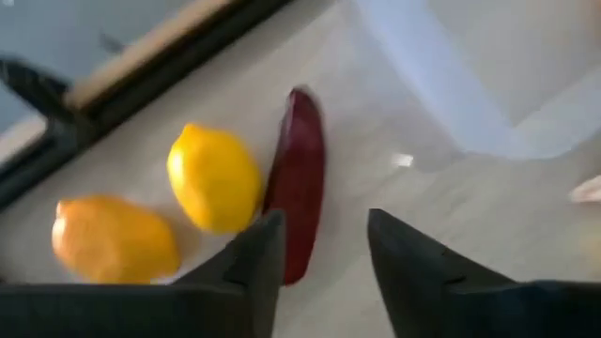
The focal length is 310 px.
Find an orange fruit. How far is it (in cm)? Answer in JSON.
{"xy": [114, 238], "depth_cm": 16.7}
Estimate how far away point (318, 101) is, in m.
0.217
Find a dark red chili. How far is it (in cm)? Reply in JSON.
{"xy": [300, 188], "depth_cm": 18.6}
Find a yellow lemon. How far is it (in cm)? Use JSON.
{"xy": [215, 176], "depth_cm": 16.9}
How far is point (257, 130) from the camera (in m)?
0.215
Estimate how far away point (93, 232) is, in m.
0.164
